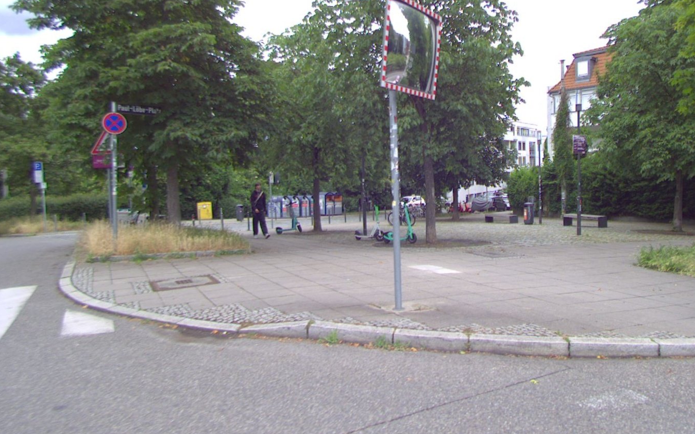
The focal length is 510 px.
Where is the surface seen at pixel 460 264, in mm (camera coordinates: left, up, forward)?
(-2031, -816, 9024)

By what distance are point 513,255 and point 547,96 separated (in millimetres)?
40627

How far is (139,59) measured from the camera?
9901mm

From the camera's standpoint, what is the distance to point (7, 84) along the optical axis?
1189 inches

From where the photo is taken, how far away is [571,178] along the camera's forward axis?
29518 millimetres

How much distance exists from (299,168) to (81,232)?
1062 cm

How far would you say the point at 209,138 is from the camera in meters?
10.6

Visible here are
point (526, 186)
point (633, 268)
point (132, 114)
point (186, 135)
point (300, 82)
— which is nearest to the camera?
point (633, 268)

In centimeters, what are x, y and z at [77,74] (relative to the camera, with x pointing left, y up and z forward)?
(545, 279, 1083)

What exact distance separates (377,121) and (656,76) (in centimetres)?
1233

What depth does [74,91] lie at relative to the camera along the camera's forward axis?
10.4 m

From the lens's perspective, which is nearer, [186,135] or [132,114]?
[186,135]

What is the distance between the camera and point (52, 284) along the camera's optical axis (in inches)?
340

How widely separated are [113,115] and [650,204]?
25.5 meters

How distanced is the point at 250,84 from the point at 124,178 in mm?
8562

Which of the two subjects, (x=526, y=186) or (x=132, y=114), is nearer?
(x=132, y=114)

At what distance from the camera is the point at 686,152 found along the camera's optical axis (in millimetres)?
17044

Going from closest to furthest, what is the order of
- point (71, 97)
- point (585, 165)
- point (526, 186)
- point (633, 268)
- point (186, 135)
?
point (633, 268), point (186, 135), point (71, 97), point (585, 165), point (526, 186)

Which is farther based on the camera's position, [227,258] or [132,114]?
[132,114]

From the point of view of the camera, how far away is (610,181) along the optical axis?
26.8m

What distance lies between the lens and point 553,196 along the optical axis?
31.6 m

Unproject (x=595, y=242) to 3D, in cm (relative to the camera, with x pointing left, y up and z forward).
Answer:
(-651, -65, 1292)

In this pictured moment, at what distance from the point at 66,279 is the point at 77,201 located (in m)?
33.0
